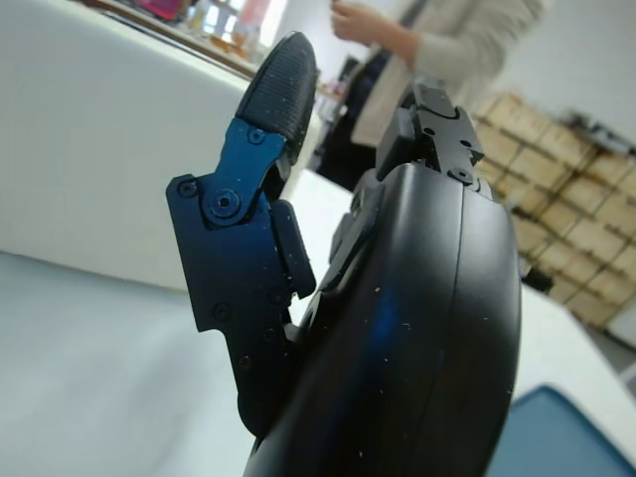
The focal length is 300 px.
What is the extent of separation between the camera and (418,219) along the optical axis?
6.5 cm

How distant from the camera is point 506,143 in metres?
2.764

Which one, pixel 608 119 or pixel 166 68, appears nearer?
pixel 166 68

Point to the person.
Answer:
(437, 51)

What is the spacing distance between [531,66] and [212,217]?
11.928 feet

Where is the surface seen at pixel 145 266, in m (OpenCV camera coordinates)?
(-0.112, 0.023, 0.207)

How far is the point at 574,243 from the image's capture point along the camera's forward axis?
104.79 inches

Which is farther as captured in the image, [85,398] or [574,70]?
[574,70]

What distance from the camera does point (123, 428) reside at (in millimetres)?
144

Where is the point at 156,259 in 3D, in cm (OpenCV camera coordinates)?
(-10.4, 1.8, 20.6)

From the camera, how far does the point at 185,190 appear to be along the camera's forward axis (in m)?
0.073

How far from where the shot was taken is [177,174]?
6.97 inches

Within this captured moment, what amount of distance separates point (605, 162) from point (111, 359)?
358.8cm

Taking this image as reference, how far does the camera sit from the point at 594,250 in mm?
2610

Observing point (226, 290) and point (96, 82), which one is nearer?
point (226, 290)

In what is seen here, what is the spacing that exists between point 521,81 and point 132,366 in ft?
11.793

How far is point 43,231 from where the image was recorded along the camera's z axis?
0.597 feet

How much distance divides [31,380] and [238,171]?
0.538 feet
